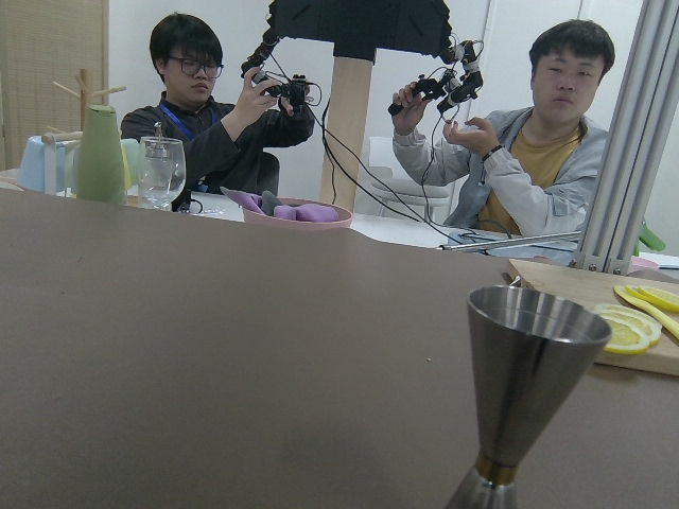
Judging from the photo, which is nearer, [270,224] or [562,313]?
[562,313]

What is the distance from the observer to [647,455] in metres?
0.293

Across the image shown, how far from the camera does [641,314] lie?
0.466 meters

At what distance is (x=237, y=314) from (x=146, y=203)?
463 millimetres

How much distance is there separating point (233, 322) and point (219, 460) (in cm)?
16.0

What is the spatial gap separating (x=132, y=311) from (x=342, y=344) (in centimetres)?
16.9

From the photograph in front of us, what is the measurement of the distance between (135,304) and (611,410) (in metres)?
0.365

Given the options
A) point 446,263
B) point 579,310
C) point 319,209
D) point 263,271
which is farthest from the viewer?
point 319,209

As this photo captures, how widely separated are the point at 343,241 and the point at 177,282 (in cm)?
25.3

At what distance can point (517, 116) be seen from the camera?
1.500 metres

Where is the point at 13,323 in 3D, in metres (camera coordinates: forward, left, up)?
(0.348, 0.232, -0.047)

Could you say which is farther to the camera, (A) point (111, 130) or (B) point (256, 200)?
(B) point (256, 200)

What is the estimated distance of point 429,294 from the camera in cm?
51.5

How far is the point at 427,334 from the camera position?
0.419 metres

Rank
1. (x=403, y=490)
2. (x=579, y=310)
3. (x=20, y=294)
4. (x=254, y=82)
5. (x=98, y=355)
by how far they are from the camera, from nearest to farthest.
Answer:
1. (x=579, y=310)
2. (x=403, y=490)
3. (x=98, y=355)
4. (x=20, y=294)
5. (x=254, y=82)

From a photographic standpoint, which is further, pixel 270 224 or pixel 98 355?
pixel 270 224

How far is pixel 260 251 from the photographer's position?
1.914 feet

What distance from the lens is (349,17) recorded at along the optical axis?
3.837ft

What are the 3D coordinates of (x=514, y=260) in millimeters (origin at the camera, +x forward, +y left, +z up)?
(618, -218, -4)

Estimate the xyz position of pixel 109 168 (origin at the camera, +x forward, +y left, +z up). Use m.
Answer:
(0.765, 0.357, 0.138)

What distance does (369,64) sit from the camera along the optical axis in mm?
1208

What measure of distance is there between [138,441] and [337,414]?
111 millimetres

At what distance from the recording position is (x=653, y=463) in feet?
0.933
